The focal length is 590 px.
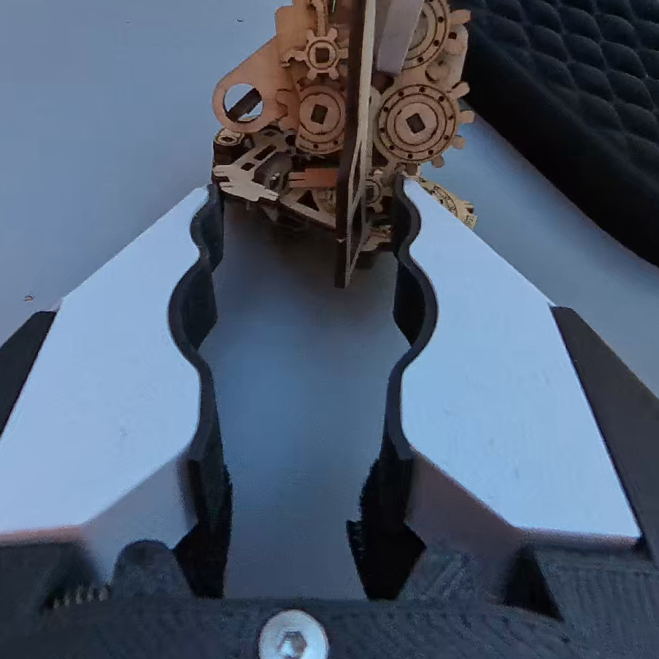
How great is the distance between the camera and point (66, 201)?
0.17m

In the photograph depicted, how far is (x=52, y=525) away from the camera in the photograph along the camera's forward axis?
0.07 metres

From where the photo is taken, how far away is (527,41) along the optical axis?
20.2cm

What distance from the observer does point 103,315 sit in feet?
0.30

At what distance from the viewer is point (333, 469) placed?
0.16 meters

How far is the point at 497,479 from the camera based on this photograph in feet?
0.24

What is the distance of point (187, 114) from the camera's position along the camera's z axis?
0.613 ft

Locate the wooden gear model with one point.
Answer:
(330,99)
